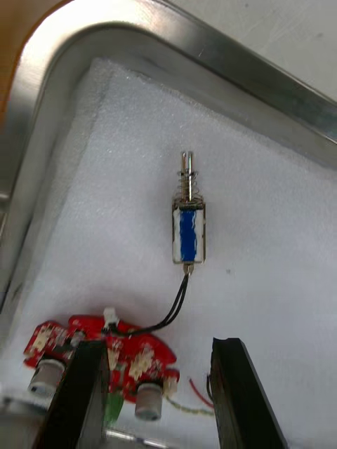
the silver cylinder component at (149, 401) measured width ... 15 millimeters.
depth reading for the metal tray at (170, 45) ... 91 millimeters.
